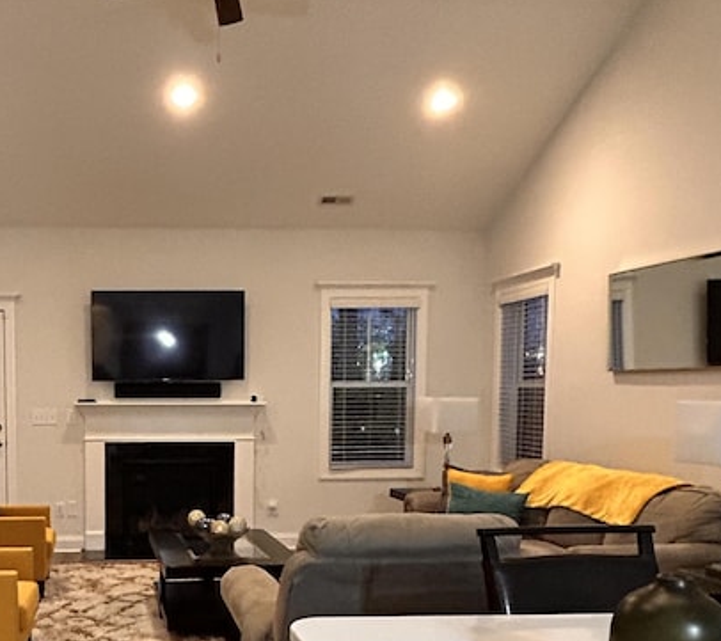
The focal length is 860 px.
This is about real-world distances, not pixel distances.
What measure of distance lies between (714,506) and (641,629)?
3.12 meters

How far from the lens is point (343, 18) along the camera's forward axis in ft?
17.5

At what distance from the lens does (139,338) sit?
7.04 m

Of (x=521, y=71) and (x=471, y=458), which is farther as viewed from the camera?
(x=471, y=458)

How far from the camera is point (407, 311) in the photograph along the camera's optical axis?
25.4 ft

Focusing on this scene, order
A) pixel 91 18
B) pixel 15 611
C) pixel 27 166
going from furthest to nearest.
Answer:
pixel 27 166 → pixel 91 18 → pixel 15 611

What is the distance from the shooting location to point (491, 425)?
776 centimetres

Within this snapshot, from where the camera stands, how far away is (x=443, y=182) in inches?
275

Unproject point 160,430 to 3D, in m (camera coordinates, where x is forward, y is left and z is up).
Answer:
(7.11, 1.66, -0.91)

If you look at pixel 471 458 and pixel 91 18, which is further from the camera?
pixel 471 458

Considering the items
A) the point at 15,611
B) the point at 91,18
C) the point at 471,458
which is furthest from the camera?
the point at 471,458

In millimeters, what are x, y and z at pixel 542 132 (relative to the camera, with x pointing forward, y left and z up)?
(6529, -1354, 1414)

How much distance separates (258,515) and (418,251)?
2667 millimetres

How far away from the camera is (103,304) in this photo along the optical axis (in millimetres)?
7006

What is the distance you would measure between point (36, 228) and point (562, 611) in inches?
235

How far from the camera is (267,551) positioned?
515 centimetres

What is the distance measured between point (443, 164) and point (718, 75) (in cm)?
241

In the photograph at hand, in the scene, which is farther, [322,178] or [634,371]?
[322,178]

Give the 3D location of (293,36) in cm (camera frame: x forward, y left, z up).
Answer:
(542, 43, 183)

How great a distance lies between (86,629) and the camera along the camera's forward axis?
4.86 m

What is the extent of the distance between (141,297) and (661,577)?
19.9ft

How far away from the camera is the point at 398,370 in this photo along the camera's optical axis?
7.74 m

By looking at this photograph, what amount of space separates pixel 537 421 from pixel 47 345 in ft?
13.2
